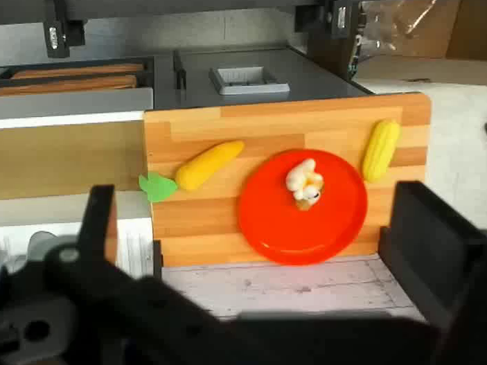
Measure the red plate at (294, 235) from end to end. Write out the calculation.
Actual span: about 18.2 cm
Edge pixels: (237, 207), (366, 207)
Span in pixels = 366 - 237 = 129 px
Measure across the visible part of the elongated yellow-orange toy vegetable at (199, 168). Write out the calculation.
Actual span: about 9.8 cm
Edge pixels: (179, 185), (233, 141)
Span in pixels = sqrt((233 - 179)^2 + (185 - 141)^2) = 70 px
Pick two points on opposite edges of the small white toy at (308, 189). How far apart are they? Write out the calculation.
Actual span: about 5.6 cm
Edge pixels: (296, 166), (315, 202)
Span in pixels = sqrt((315 - 296)^2 + (202 - 166)^2) = 41 px
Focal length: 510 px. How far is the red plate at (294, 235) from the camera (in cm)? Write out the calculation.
Depth = focal length * actual span / span in pixels = 510 * 18.2 / 129 = 72.0 cm
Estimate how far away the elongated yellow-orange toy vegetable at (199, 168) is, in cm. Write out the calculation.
Depth = focal length * actual span / span in pixels = 510 * 9.8 / 70 = 71.4 cm
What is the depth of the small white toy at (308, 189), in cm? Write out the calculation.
Depth = focal length * actual span / span in pixels = 510 * 5.6 / 41 = 69.7 cm
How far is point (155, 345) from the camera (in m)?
0.086
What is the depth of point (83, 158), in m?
0.829
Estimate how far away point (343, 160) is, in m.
0.700
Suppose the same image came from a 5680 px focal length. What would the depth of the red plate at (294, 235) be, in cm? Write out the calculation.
Depth = focal length * actual span / span in pixels = 5680 * 18.2 / 129 = 801.4 cm
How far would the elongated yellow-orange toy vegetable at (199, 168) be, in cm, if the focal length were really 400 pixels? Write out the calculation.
Depth = focal length * actual span / span in pixels = 400 * 9.8 / 70 = 56.0 cm
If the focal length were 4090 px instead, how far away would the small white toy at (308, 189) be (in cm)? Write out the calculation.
Depth = focal length * actual span / span in pixels = 4090 * 5.6 / 41 = 558.6 cm
